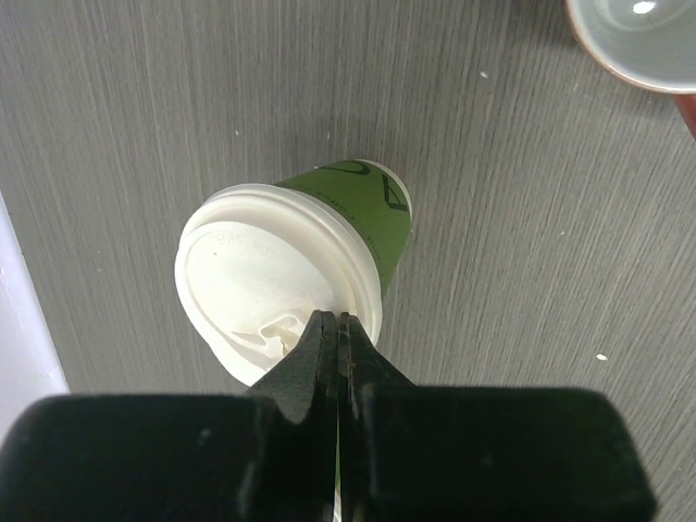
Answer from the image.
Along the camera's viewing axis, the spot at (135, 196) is 13.0 in out.
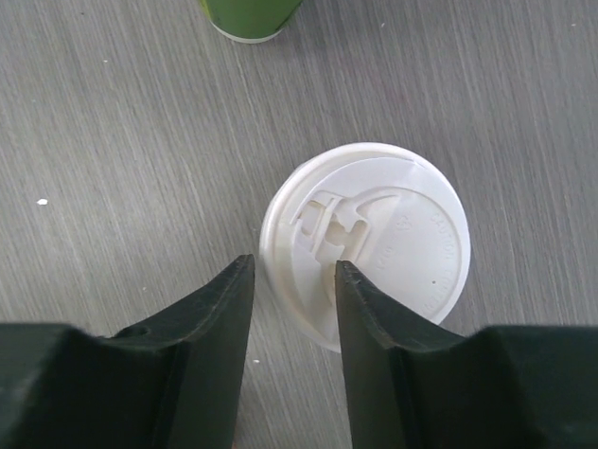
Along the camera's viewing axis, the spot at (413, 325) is 3.2 in out.
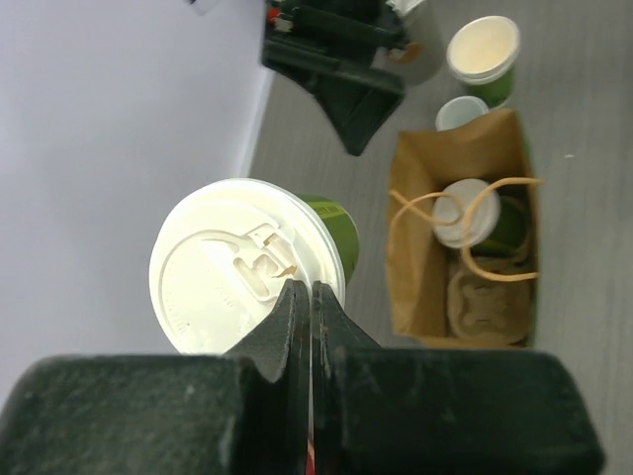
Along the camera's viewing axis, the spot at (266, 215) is 5.9 in out.
